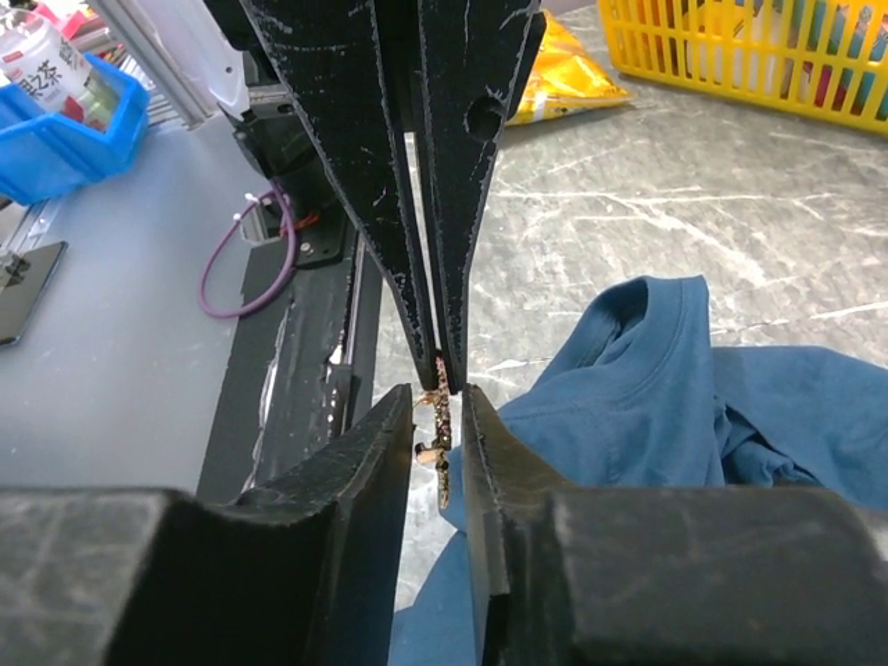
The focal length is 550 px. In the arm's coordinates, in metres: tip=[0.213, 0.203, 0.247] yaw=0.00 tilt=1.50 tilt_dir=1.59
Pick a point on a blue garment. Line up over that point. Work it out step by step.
Blue garment: at (640, 403)
Spot straight below the gripper: (434, 397)
Offset right in the picture ≈ 0.064 m
Offset up in the picture ≈ 0.065 m
Picture right, in the arm's axes = (cos(yaw), sin(yaw)) = (cos(0.00), sin(0.00)) = (1.000, 0.000)
Picture up, in the arm's axes = (-sin(yaw), cos(yaw)) = (0.000, 1.000)
Move = offset right × picture right + offset up × picture up = 0.064 × (1.000, 0.000) + 0.065 × (0.000, 1.000) = (0.064, 0.065) m
Goal = tip + move = (0.213, 0.203) + (0.064, 0.065) = (0.277, 0.268) m
Distance to move = √(0.064² + 0.065²) = 0.091 m
Lined up before the move (within 0.02 m)? 0.091 ≥ 0.02, so no
